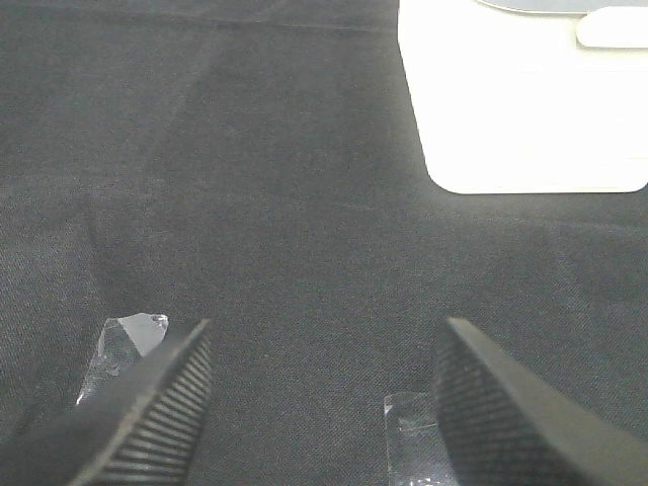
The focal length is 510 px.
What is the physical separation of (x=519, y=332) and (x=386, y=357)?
113 mm

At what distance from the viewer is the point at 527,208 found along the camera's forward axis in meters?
0.498

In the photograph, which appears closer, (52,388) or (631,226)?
(52,388)

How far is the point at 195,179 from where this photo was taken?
0.502 meters

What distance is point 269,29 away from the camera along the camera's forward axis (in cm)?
68.1

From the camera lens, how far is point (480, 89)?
0.403 m

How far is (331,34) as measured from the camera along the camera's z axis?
681mm

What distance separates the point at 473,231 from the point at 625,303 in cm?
13.7

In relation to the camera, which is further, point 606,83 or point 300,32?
point 300,32

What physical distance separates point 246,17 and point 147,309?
45.5 centimetres

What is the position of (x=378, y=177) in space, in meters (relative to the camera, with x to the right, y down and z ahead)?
(0.055, -0.049, 0.516)

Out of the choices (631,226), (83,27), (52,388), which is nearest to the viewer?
(52,388)

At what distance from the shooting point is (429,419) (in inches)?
14.31

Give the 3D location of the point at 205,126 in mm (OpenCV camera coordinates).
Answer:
(-130, -108, 552)

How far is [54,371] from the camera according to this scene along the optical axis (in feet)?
1.226

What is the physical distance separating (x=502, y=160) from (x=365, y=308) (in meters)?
0.190

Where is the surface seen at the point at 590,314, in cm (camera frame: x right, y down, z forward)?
(22.2, 7.4, 42.5)

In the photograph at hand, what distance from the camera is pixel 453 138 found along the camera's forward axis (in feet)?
1.507

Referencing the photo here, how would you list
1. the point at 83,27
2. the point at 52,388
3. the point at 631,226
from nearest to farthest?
the point at 52,388 → the point at 631,226 → the point at 83,27

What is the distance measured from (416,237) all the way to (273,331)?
16.0 centimetres

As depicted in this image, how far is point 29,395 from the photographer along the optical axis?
36.2 cm

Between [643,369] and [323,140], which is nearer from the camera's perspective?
[643,369]

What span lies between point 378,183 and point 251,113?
17.0 centimetres
